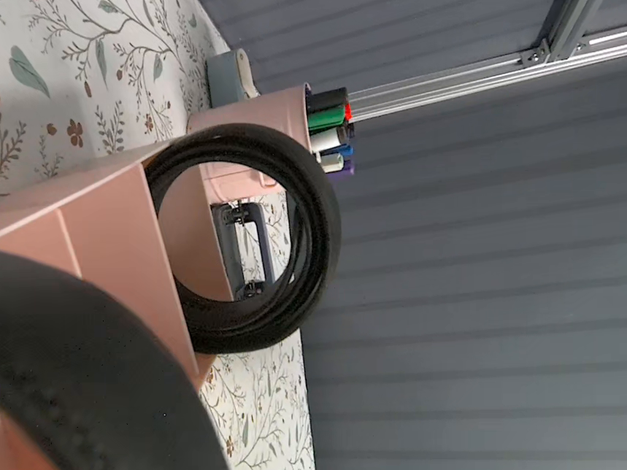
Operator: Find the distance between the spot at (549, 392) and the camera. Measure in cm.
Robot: 83.6 centimeters
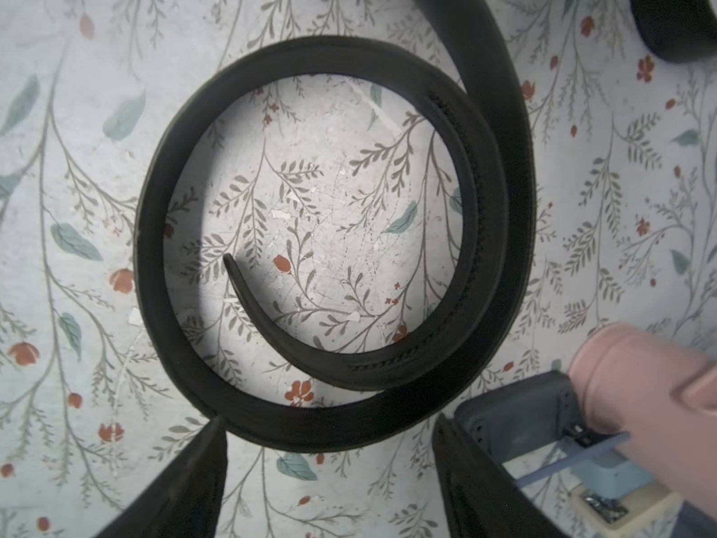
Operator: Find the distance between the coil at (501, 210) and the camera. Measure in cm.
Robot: 17.9 centimeters
